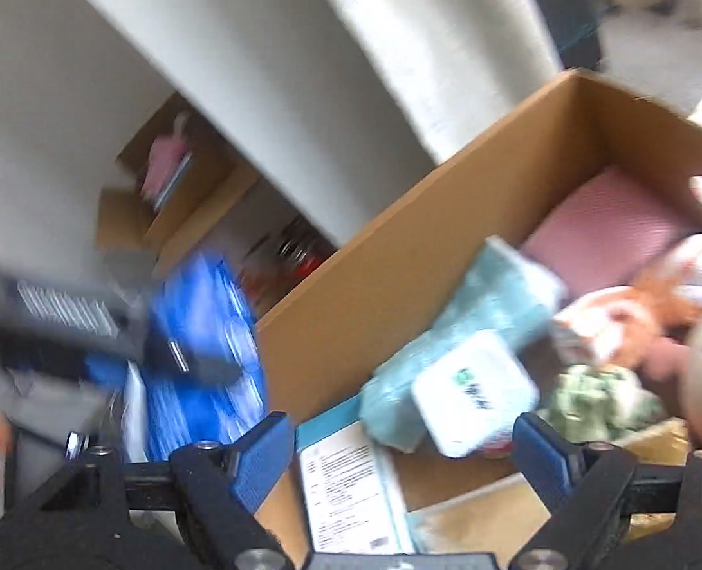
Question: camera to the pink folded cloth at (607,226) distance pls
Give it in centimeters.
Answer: 30.6 cm.

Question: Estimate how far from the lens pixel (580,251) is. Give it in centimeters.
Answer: 31.0 cm.

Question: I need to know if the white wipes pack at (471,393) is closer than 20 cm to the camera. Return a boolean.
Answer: False

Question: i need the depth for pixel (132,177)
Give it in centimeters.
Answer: 118.1 cm.

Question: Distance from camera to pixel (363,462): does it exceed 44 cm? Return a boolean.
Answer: False

